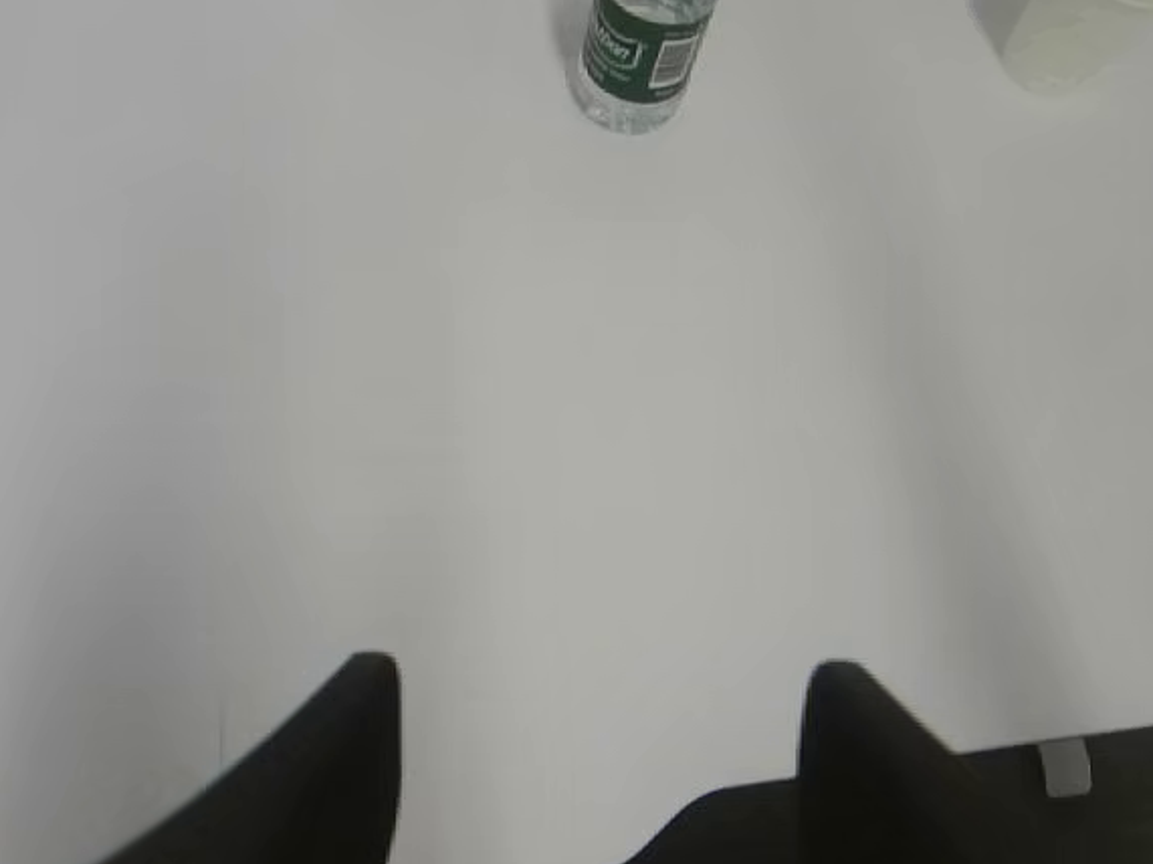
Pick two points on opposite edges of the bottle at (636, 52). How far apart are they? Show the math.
True size ≈ 5.4 cm
Edges: (584, 40), (694, 67)
Size in pixels = √((694 − 584)² + (67 − 40)²) = 113 px
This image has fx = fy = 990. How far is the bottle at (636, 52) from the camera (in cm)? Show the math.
Distance = focal length × true size ÷ size in pixels = 990 × 5.4 ÷ 113 = 47.3 cm
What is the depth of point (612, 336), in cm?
46.5
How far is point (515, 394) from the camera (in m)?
0.45
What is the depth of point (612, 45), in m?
0.47
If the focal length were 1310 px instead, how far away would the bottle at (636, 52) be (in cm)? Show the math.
Distance = focal length × true size ÷ size in pixels = 1310 × 5.4 ÷ 113 = 62.6 cm
